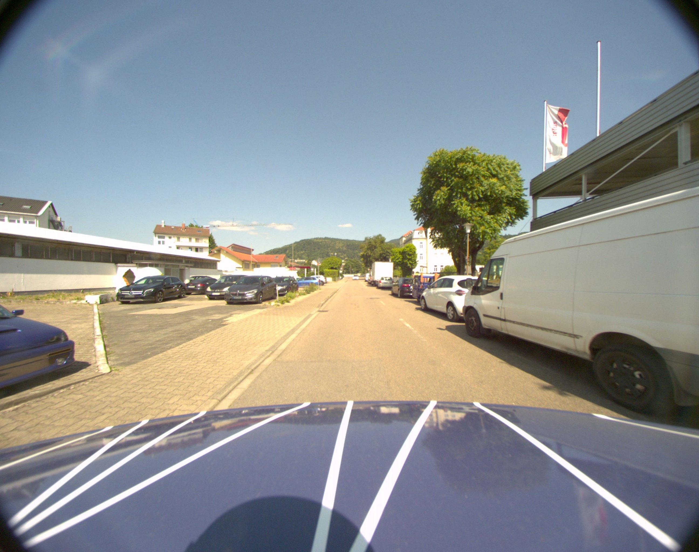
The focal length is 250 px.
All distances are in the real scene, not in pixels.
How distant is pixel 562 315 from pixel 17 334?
763 centimetres

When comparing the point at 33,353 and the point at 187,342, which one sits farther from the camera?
the point at 187,342

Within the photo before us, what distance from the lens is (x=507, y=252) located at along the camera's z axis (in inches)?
194

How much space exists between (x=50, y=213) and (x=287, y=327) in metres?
85.2

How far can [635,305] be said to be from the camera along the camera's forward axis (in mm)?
2635

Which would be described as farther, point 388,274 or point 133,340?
point 388,274

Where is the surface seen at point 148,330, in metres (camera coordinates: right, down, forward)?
(-6.10, 1.56, 7.38)

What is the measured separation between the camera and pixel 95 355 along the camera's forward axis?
507 cm

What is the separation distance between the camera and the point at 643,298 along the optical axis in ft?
8.46

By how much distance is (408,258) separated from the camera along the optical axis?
107 ft

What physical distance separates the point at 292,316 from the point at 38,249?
16738mm

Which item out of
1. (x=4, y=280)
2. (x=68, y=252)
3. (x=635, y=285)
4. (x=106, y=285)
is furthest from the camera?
(x=106, y=285)

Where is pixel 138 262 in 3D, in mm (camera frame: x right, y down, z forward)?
(-15417, -1186, 17836)

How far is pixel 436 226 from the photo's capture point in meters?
19.1

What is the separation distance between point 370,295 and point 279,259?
1963 inches

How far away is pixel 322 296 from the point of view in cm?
1861

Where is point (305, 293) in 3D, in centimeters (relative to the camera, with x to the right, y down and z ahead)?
(-360, 119, 1924)

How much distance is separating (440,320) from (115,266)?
77.7 ft

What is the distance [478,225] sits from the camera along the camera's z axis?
16992mm

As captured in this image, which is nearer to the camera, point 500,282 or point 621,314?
point 621,314

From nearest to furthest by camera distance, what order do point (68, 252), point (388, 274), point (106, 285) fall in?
point (68, 252) < point (106, 285) < point (388, 274)

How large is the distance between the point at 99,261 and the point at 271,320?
58.9 ft

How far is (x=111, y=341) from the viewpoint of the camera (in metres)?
6.32
